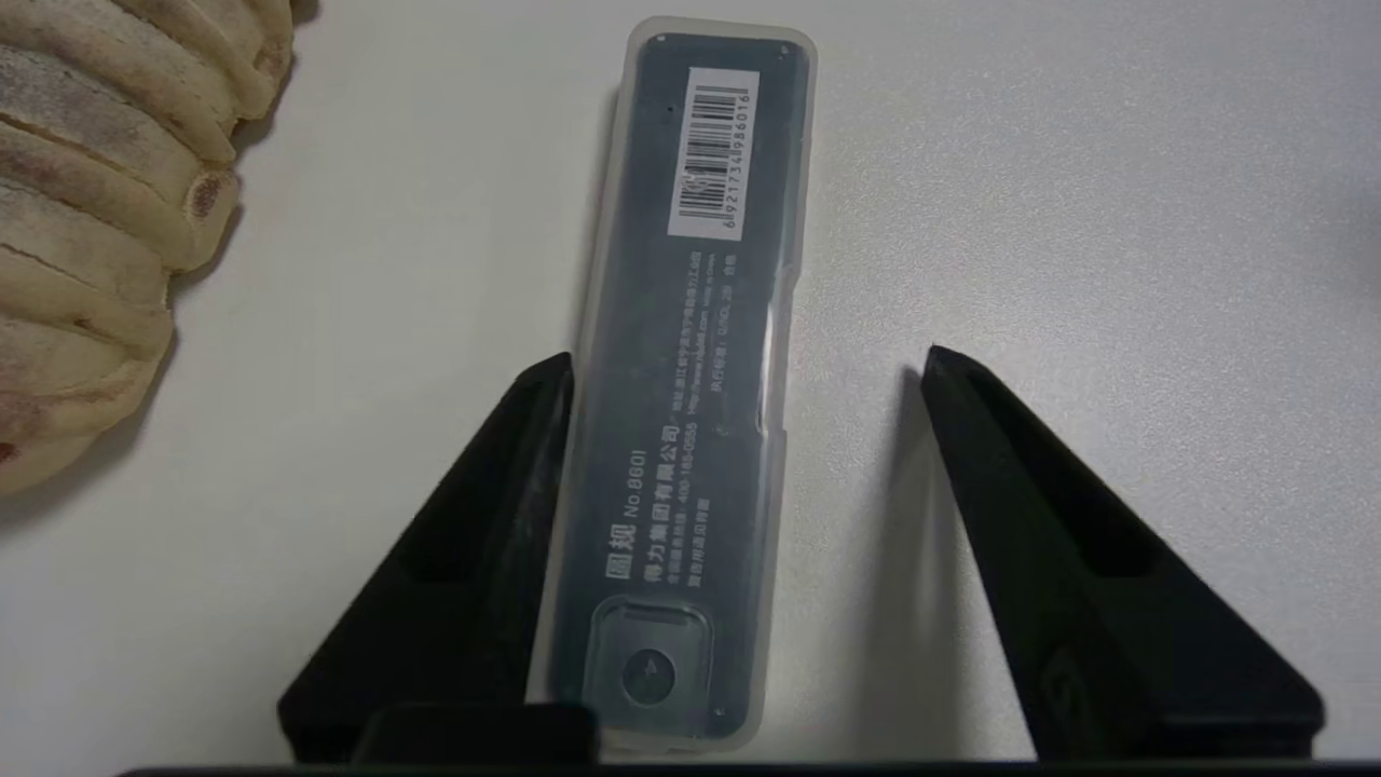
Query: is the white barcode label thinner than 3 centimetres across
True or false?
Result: True.
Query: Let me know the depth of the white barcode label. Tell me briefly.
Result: Approximately 12.4 centimetres.
